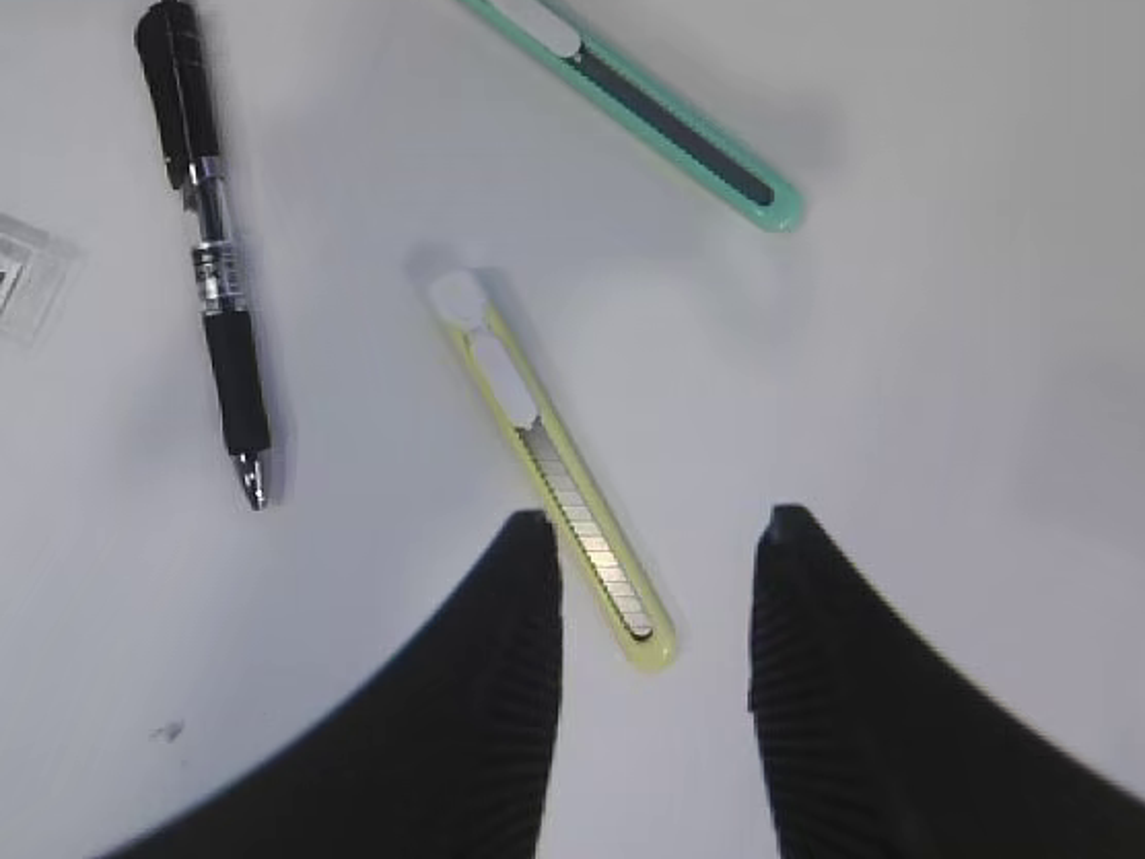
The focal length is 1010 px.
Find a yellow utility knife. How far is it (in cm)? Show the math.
Location: (532, 427)
Opposite edges: (447, 277), (665, 665)
Size in pixels = sqrt((665 - 447)^2 + (665 - 277)^2) = 445 px
Actual size ≈ 12.6 cm
Depth = focal length * actual size / size in pixels = 1010 * 12.6 / 445 = 28.6 cm
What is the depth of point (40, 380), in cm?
27.6
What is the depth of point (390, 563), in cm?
28.6
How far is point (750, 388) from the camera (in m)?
0.301
